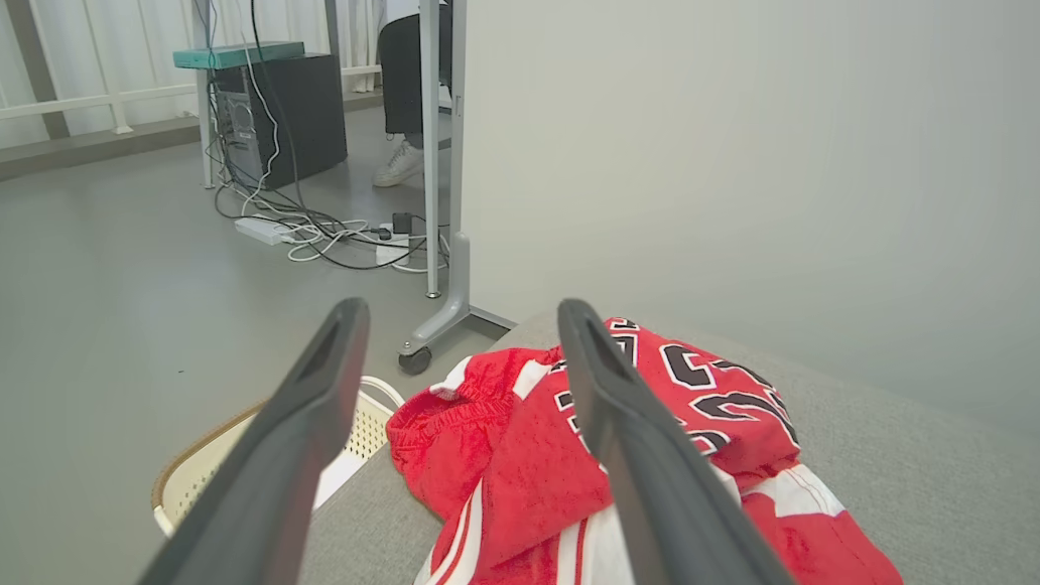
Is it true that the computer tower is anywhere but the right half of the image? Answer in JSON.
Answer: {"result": "yes"}
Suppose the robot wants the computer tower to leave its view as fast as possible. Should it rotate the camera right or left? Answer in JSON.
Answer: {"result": "right"}
